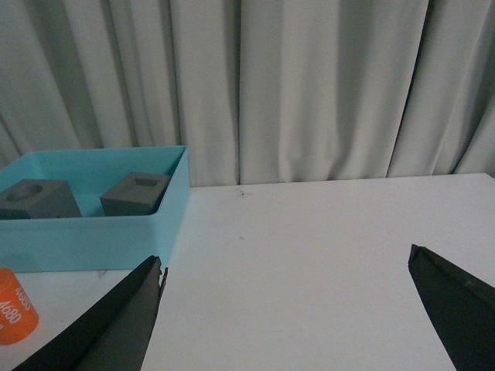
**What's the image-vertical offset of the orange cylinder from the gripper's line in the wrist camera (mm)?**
235 down

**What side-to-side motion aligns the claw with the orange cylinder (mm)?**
271 left

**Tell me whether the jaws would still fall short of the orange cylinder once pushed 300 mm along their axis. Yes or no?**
No

